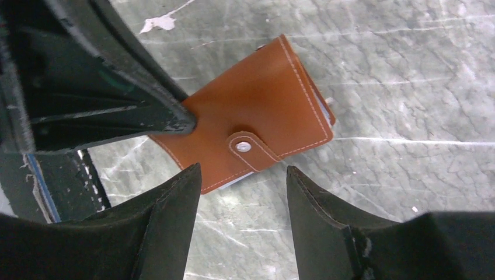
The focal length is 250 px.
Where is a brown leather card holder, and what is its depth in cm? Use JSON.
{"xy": [262, 111], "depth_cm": 14.8}
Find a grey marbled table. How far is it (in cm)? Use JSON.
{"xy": [408, 70], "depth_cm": 17.0}
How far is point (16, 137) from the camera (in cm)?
10.2
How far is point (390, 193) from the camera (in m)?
0.182
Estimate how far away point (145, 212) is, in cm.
7.8
